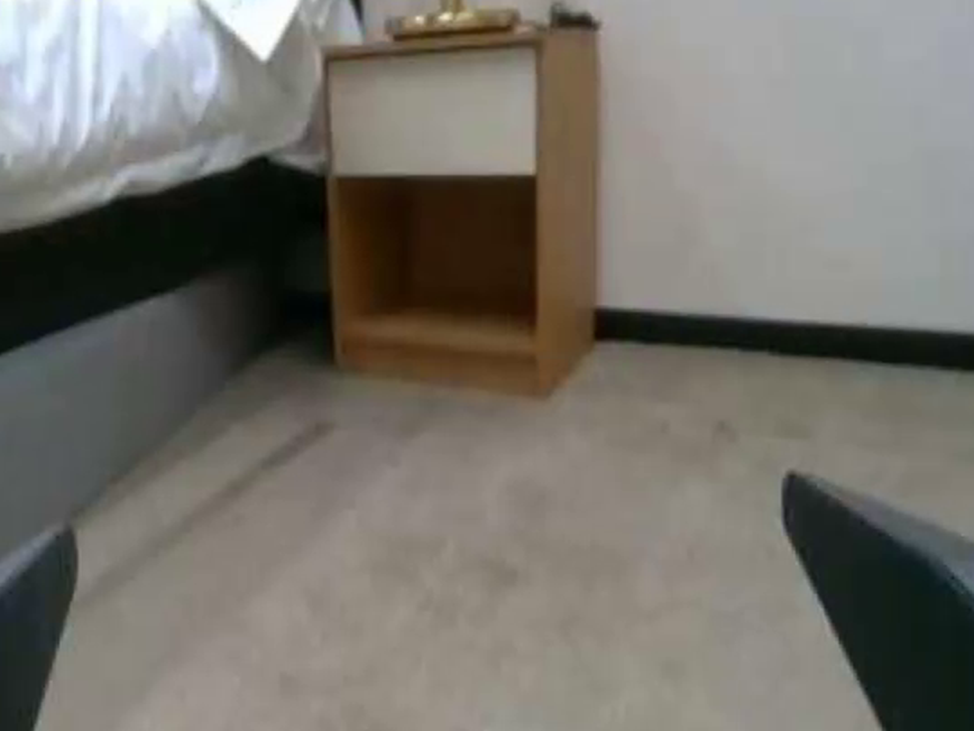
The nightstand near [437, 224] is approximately 48 centimeters in width.
